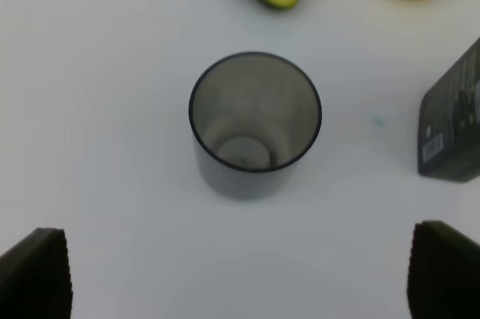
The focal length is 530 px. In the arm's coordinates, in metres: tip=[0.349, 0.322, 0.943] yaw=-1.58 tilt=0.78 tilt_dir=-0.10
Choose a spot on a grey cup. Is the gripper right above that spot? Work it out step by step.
Grey cup: at (255, 124)
Where the gripper would land: (195, 292)
Offset right in the image ~ 0.038 m
Offset up in the image ~ 0.105 m
Image right, in the arm's axes = (cos(yaw), sin(yaw)) = (cos(-1.58), sin(-1.58)) = (-0.009, -1.000)
Image up, in the arm's axes = (-sin(yaw), cos(yaw)) = (1.000, -0.009)
Move = offset right * image right + offset up * image up = 0.038 * (-0.009, -1.000) + 0.105 * (1.000, -0.009) = (0.105, -0.039) m
Goal = tip + move = (0.349, 0.322) + (0.105, -0.039) = (0.454, 0.283) m
Distance to move = sqrt(0.105**2 + (-0.039)**2) = 0.112 m
Lined up (within 0.02 m)? 0.112 >= 0.02, so no
